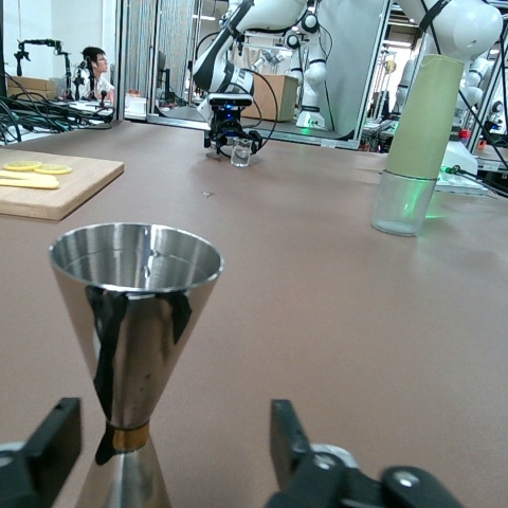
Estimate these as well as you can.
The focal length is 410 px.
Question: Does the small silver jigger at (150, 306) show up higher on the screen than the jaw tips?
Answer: Yes.

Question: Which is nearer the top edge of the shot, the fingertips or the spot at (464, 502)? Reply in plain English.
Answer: The fingertips are nearer the top of the shot than the spot at (464, 502).

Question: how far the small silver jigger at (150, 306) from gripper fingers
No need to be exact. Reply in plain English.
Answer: The distance separating the small silver jigger at (150, 306) from the fingertips is 3 inches.

